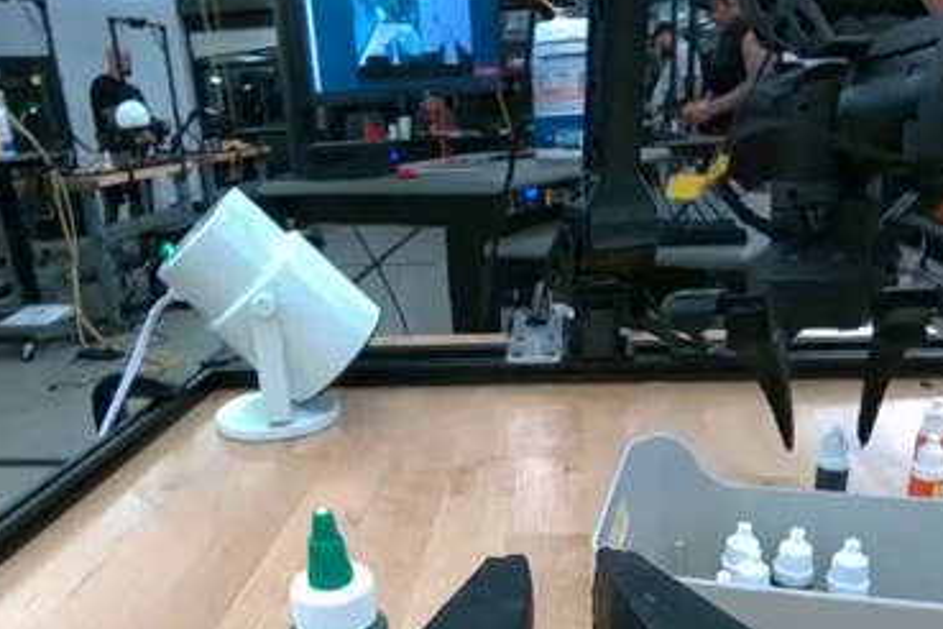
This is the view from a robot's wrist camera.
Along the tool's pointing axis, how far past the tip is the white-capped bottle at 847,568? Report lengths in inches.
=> Close to 8.9 in.
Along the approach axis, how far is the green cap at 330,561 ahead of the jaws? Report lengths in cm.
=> 13.3 cm along the approach axis.
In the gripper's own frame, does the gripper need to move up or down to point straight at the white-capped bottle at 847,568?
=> Move down.
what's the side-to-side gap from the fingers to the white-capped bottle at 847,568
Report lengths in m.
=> I'd say 0.152 m right.
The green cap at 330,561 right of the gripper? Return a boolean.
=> false
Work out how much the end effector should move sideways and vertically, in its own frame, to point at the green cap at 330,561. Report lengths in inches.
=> It's 2.2 in left and 2.9 in down in the gripper's frame.
